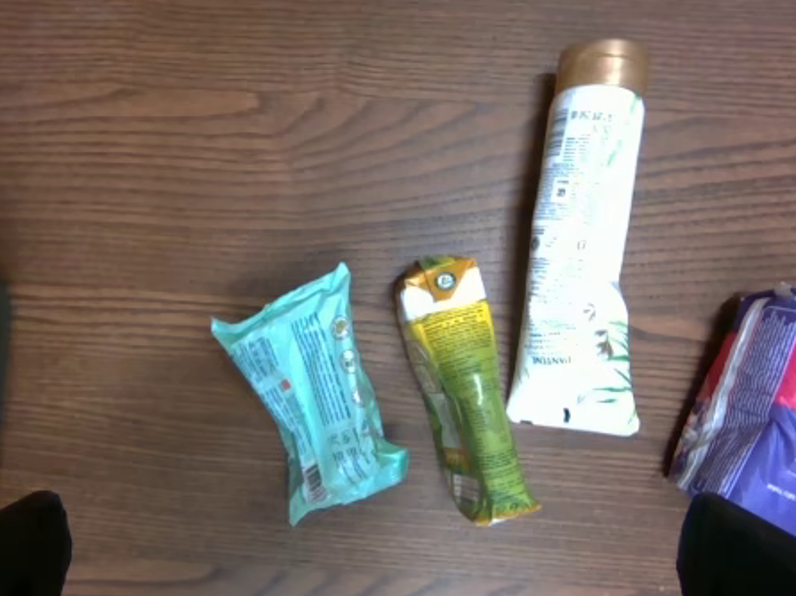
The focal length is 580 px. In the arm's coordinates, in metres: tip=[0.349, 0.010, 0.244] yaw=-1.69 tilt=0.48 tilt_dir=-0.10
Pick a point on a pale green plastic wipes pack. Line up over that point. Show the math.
Pale green plastic wipes pack: pixel (292, 346)
Going straight down, the gripper lands at: (365, 393)
Error right in the picture ~ -0.040 m
Error up in the picture ~ 0.025 m
Picture right, in the arm's axes = (cos(yaw), sin(yaw)) = (cos(-1.69), sin(-1.69)) = (-0.119, -0.993)
Picture up, in the arm's axes = (-sin(yaw), cos(yaw)) = (0.993, -0.119)
Move = error right * picture right + error up * picture up = -0.040 * (-0.119, -0.993) + 0.025 * (0.993, -0.119) = (0.030, 0.037) m
New position = tip + move = (0.349, 0.010) + (0.030, 0.037) = (0.379, 0.047) m
Distance to move = sqrt(0.030**2 + 0.037**2) = 0.048 m
Already lined up (within 0.02 m)? 0.048 >= 0.02, so no
